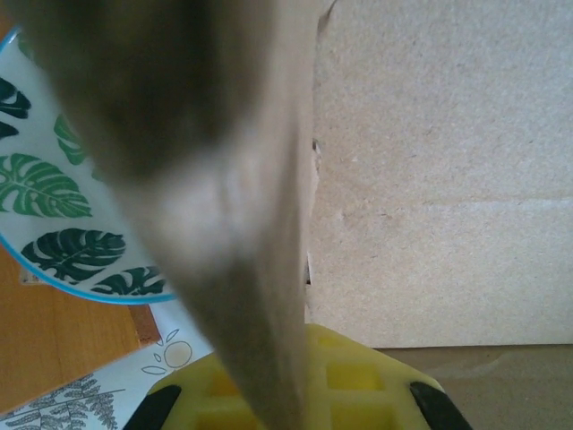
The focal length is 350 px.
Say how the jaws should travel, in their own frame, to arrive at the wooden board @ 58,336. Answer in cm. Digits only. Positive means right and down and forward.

[-9.7, 3.5, 3.7]

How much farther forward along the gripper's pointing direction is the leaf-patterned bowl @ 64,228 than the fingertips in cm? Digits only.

4.1

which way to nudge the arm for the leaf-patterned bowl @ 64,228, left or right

left

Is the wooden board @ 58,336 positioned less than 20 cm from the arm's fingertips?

Yes

